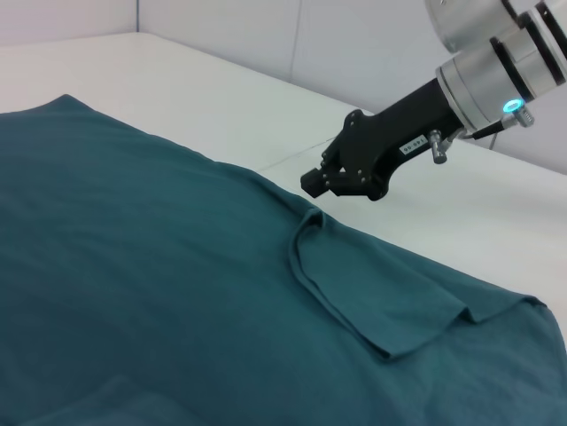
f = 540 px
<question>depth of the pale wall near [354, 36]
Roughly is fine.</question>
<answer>Looks like 89 cm.</answer>
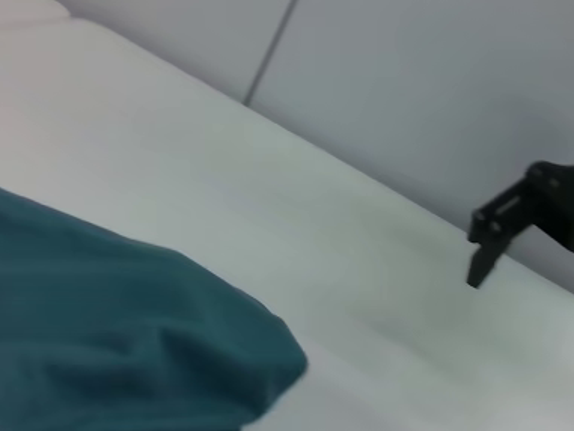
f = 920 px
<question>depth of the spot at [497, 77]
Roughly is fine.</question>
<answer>Looks like 83 cm.</answer>
